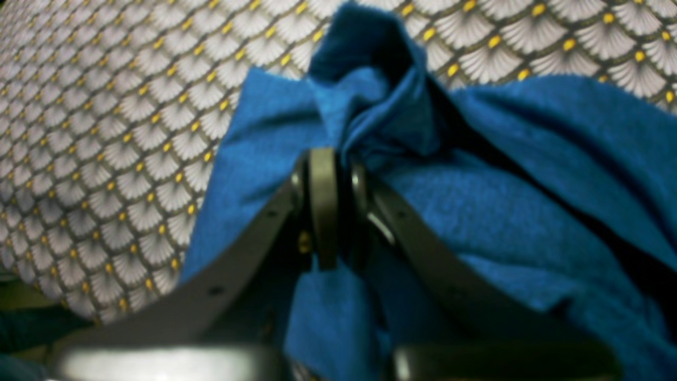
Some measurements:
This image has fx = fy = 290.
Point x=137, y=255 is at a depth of 0.212 m.
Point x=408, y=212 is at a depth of 0.084 m.
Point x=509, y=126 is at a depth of 0.135 m.
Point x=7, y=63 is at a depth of 0.283 m.
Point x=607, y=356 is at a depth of 0.040 m.
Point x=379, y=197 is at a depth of 0.089 m.
